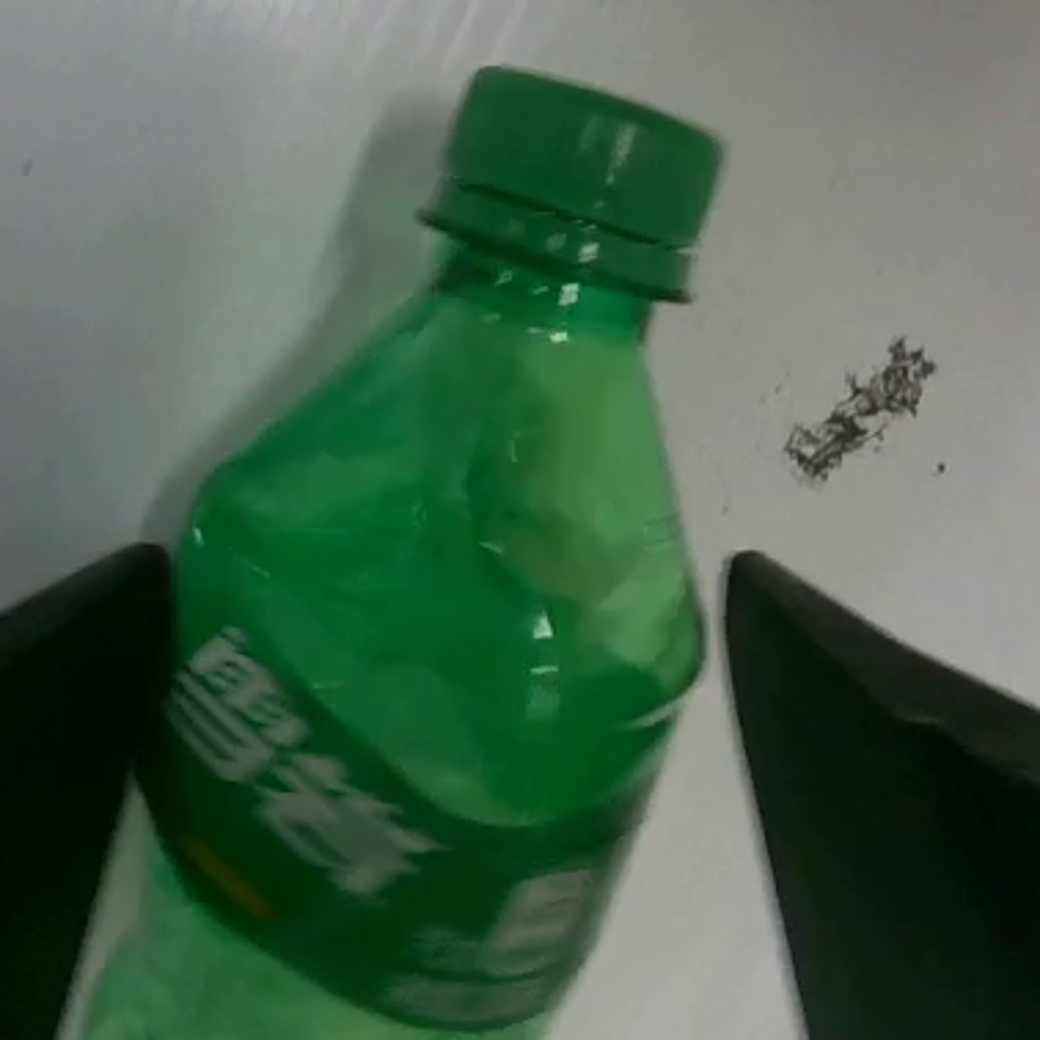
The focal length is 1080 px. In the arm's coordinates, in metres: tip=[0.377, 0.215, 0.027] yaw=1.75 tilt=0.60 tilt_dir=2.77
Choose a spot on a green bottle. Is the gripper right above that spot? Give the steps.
Green bottle: at (441, 617)
Where the gripper would land: (438, 570)
Offset right in the picture ≈ -0.010 m
Offset up in the picture ≈ 0.015 m, ignoring height (the point only appears below the landing spot because of the viewpoint)
Picture right, in the arm's axes = (cos(yaw), sin(yaw)) = (cos(1.75), sin(1.75)) = (-0.178, 0.984)
Picture up, in the arm's axes = (-sin(yaw), cos(yaw)) = (-0.984, -0.178)
Move = offset right × picture right + offset up × picture up = -0.010 × (-0.178, 0.984) + 0.015 × (-0.984, -0.178) = (-0.013, -0.013) m
Goal = tip + move = (0.377, 0.215) + (-0.013, -0.013) = (0.364, 0.202) m
Length of the move = √((-0.013)² + (-0.013)²) = 0.018 m
Lined up (within 0.02 m)? 0.018 < 0.02, so yes
